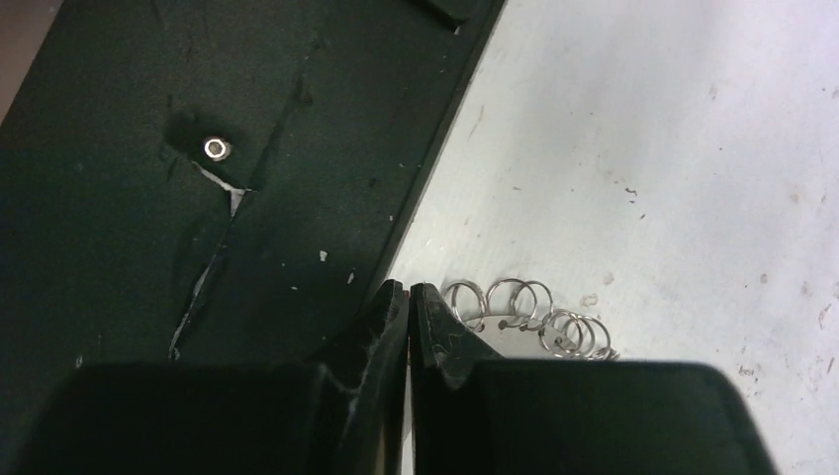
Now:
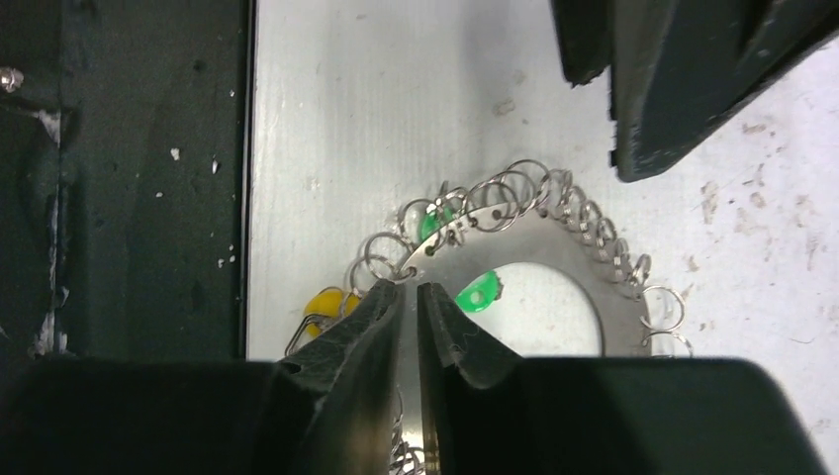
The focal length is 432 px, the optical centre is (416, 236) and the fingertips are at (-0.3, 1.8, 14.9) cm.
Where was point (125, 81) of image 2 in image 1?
[309, 178]
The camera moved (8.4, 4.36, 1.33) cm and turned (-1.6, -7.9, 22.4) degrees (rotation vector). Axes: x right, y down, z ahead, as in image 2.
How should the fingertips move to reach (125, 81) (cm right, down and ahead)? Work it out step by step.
In image 1: (309, 178)
Lens distortion: small
Corrected for the turn = (309, 178) rotated by (1.6, 7.9, -22.4) degrees = (353, 201)
Disparity in x = 353 - 125 = 228 px
Pixels from centre = 353 - 416 = -63 px
Depth = (focal length × move right - pixels from centre × move ahead) / disparity = (432 × 8.4 - (-63) × 1.33) / 228 = (3628.8 - (-83.79)) / 228 = 3712.59 / 228 = 16.3 cm
Right of the camera ≈ -11.2 cm
Down from the camera ≈ -6.0 cm
From the fingertips = (right, down, depth) - fingertips = (-11.2, -6.0, 16.3) - (-0.3, 1.8, 14.9) = (-10.9, -7.8, 1.4) cm
Would the fingertips close on that exact spot? no
